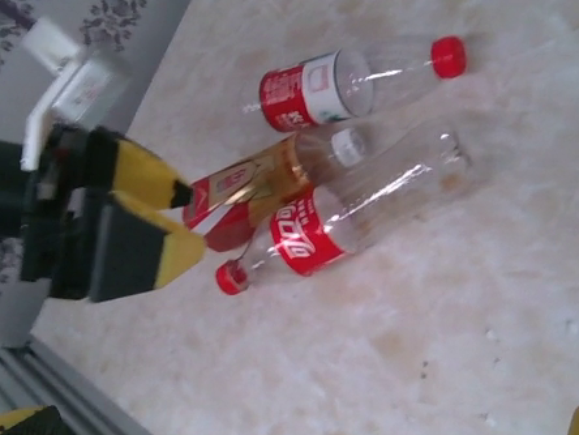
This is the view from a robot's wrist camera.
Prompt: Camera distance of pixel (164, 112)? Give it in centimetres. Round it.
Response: I'd say 74 centimetres.

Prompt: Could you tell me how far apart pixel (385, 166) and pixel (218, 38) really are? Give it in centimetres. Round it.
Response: About 41 centimetres, straight-line.

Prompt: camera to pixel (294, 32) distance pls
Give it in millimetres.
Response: That's 617 millimetres.

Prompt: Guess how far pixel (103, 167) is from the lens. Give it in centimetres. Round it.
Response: About 36 centimetres from the camera.

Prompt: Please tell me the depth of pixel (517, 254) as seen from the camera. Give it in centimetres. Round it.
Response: It's about 35 centimetres away.

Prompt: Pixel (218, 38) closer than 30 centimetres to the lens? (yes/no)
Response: No.

